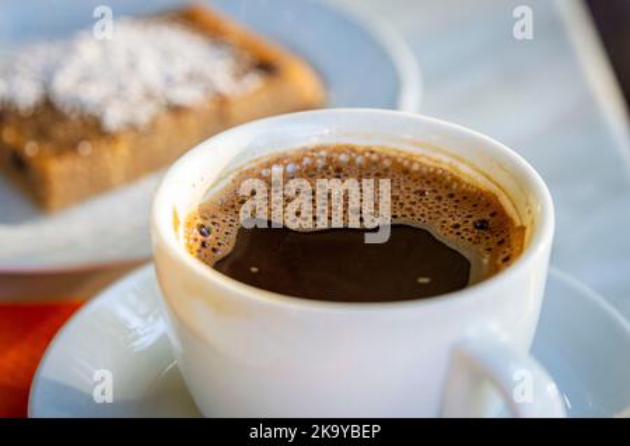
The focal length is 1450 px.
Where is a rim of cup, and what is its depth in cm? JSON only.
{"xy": [303, 304], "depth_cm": 28.3}
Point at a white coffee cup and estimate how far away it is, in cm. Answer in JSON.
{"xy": [356, 339], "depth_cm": 28.4}
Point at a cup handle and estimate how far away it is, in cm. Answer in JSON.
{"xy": [500, 375], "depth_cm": 27.8}
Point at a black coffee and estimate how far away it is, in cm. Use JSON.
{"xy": [340, 257], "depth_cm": 32.0}
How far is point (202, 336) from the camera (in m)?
0.302
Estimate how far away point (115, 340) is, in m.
0.346
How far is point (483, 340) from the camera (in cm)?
28.8
